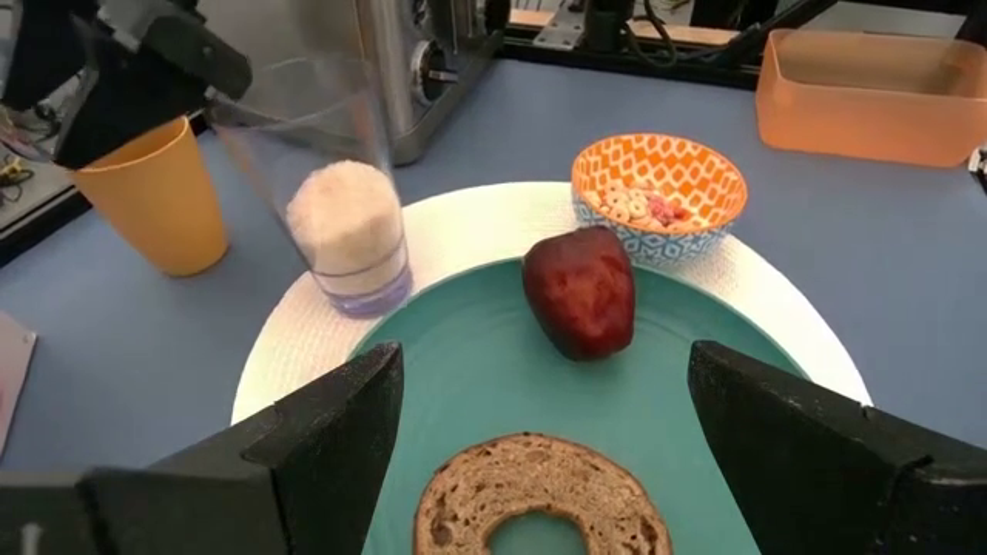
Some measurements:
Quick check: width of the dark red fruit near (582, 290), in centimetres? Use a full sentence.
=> The dark red fruit near (582, 290) is approximately 5.7 centimetres in width.
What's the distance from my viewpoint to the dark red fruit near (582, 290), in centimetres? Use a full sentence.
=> The range from the camera to the dark red fruit near (582, 290) is 26.5 centimetres.
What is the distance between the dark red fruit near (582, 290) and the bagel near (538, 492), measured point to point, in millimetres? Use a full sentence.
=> The bagel near (538, 492) lies at a distance from the dark red fruit near (582, 290) of about 102 millimetres.
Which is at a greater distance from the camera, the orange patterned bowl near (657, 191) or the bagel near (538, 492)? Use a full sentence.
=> Of the orange patterned bowl near (657, 191) and the bagel near (538, 492), the more distant from the viewpoint is the orange patterned bowl.
